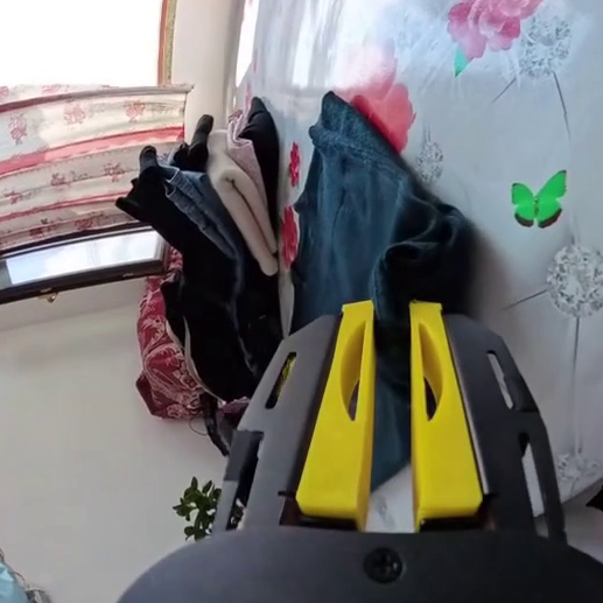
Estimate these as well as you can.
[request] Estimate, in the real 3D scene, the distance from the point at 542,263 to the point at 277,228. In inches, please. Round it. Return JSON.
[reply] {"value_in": 32}
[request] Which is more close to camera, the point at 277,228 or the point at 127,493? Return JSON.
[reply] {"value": "point at 277,228"}
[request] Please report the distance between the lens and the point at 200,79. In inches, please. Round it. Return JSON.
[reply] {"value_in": 69}
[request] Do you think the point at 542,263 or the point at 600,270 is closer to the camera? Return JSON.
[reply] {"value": "point at 600,270"}
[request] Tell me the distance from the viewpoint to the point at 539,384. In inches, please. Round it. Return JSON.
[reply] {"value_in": 7}
